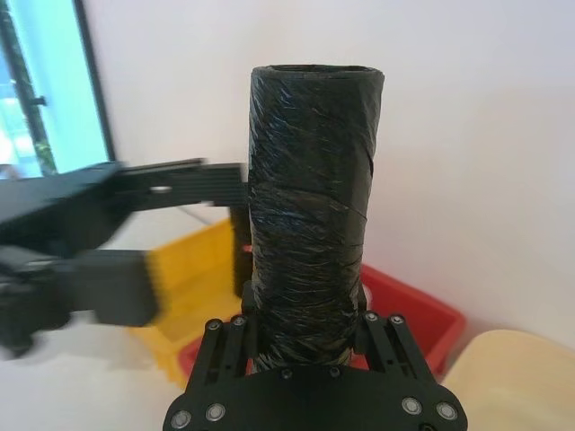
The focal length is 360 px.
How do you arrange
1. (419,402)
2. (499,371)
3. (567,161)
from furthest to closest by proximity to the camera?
(499,371) > (567,161) > (419,402)

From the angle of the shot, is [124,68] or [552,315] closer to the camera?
[552,315]

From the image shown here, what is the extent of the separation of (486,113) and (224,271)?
397 millimetres

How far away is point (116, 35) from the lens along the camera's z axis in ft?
2.34

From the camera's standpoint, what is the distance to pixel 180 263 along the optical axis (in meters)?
0.50

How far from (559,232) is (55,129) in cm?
165.2

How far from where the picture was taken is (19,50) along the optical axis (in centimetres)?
136.2

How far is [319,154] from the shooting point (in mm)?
103

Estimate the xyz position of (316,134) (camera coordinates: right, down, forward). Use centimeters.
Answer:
(0.9, -2.3, 10.0)

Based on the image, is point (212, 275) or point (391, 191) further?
point (212, 275)

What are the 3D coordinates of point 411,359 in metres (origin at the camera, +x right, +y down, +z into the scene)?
(0.047, 0.053, 0.130)

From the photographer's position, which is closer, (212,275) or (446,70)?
(446,70)

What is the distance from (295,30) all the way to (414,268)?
0.999ft

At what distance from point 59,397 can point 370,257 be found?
0.38m

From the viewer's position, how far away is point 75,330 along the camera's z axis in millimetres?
440

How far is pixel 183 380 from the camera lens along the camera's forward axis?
35.0 centimetres

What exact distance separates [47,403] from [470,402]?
1.406 ft

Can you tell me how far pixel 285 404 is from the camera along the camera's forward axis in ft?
0.34

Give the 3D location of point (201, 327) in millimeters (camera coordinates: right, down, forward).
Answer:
(-106, 141, 446)

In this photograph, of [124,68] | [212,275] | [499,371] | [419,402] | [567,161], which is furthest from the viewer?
[124,68]

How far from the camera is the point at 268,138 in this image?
4.20 inches

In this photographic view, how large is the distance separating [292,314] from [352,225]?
4.2cm

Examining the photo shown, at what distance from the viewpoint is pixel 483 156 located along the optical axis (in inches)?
12.28
